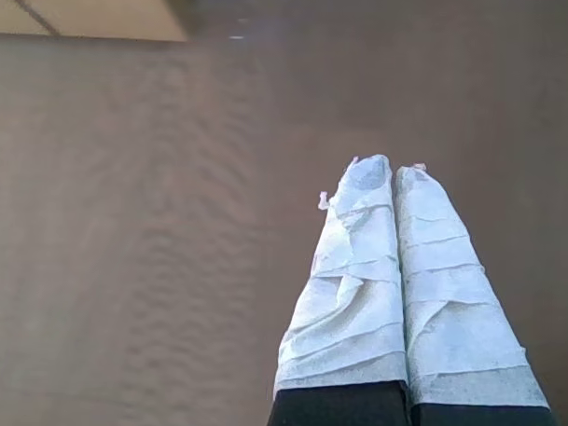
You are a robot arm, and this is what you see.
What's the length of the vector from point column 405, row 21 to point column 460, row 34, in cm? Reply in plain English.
Roughly 6.5 centimetres.
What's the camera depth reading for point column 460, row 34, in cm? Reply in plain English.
About 68.5 centimetres from the camera.
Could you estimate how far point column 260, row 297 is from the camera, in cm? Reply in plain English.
Close to 66.8 centimetres.
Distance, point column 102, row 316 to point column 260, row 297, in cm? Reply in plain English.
17.7 centimetres or so.
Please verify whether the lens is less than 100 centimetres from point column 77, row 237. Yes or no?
Yes
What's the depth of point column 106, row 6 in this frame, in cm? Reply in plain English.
That's 63.2 centimetres.
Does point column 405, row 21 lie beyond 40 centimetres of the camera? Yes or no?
Yes
